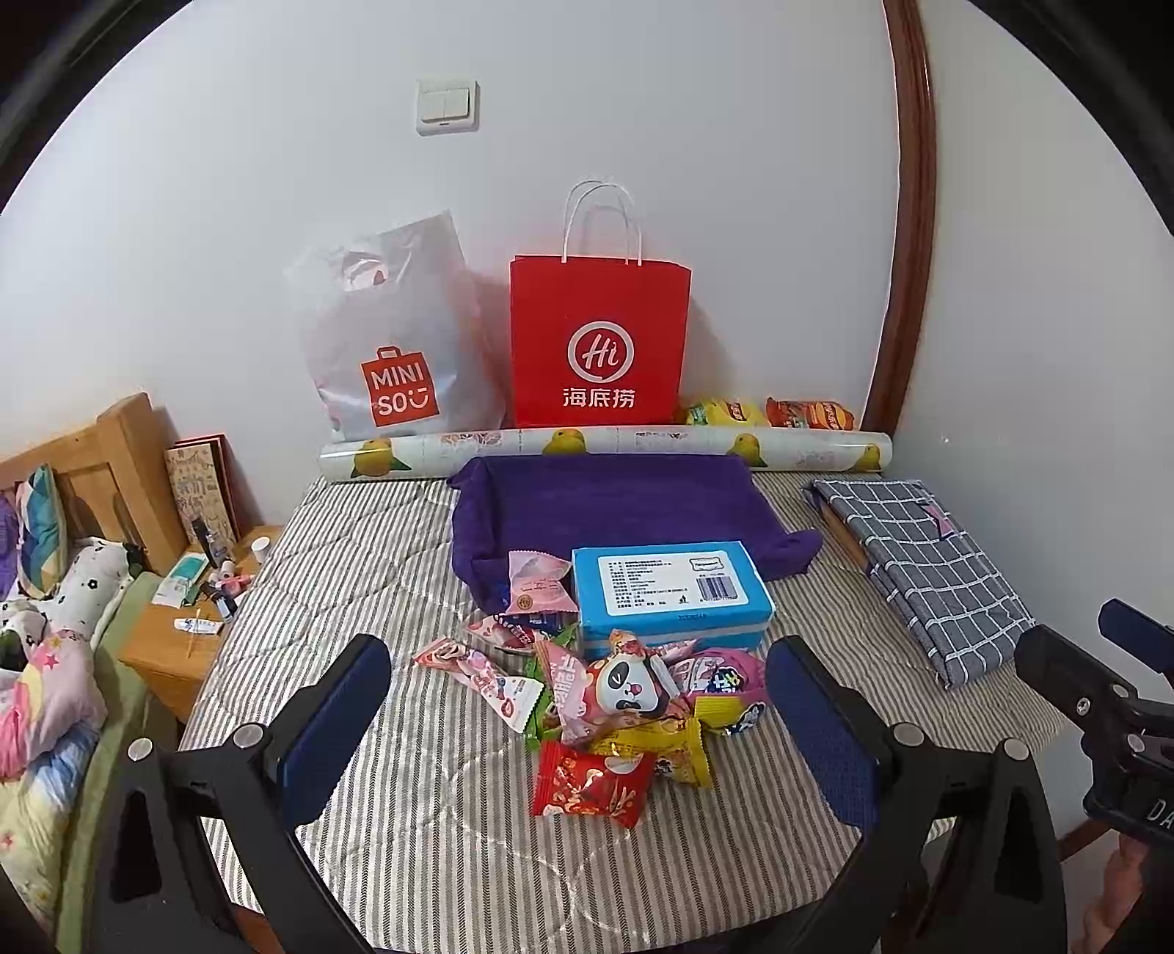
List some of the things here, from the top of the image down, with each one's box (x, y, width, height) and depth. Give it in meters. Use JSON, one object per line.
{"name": "red paper bag", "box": [510, 181, 181, 246], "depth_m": 0.543}
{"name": "white plastic bag", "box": [285, 212, 219, 228], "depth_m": 0.480}
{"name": "yellow snack packet", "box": [679, 398, 91, 28], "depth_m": 0.667}
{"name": "red snack packet", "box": [766, 398, 89, 33], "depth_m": 0.696}
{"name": "white patterned roll", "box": [319, 426, 573, 57], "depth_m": 0.594}
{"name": "purple towel", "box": [448, 454, 374, 159], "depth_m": 0.532}
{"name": "gray plaid folded cloth", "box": [809, 478, 226, 210], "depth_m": 0.458}
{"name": "blue white box", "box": [572, 541, 203, 119], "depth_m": 0.342}
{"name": "pink candy packet", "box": [502, 550, 76, 65], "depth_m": 0.358}
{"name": "pink candy packet", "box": [466, 616, 80, 39], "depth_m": 0.356}
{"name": "red snack packet", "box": [535, 630, 155, 115], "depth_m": 0.242}
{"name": "pink candy packet", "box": [413, 638, 131, 96], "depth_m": 0.287}
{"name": "panda candy packet", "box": [671, 649, 97, 86], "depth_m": 0.261}
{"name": "pink candy packet", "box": [671, 649, 97, 56], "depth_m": 0.269}
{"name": "yellow snack packet", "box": [588, 717, 125, 70], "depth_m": 0.244}
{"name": "red snack packet", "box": [531, 741, 124, 87], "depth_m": 0.241}

